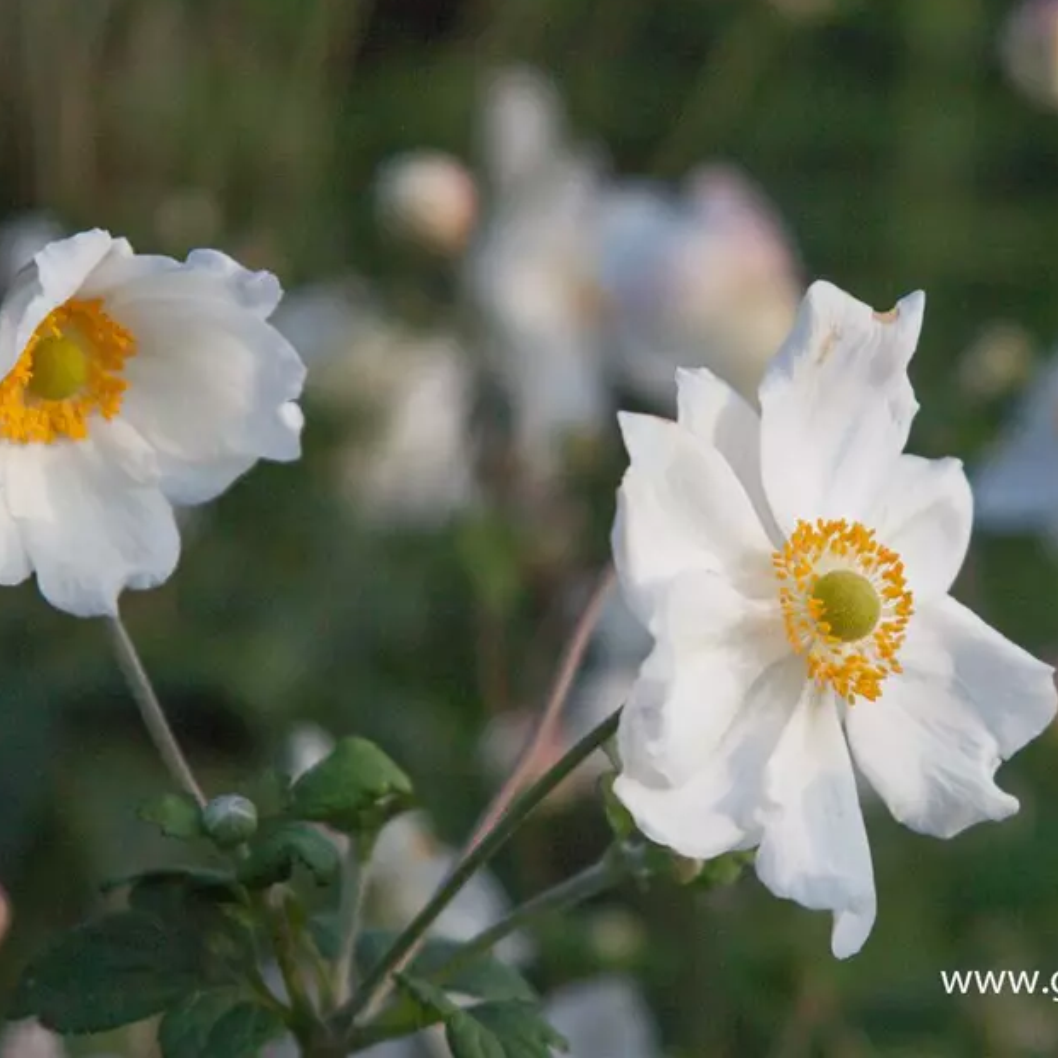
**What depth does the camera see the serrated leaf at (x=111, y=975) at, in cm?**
31.4 centimeters from the camera.

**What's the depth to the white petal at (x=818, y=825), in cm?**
32.0 centimeters.

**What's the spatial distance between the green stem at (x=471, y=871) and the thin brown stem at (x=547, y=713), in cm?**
roughly 4.3 centimeters

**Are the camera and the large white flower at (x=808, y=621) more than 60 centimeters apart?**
no

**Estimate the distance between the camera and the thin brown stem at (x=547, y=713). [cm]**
Its depth is about 34.7 centimeters.

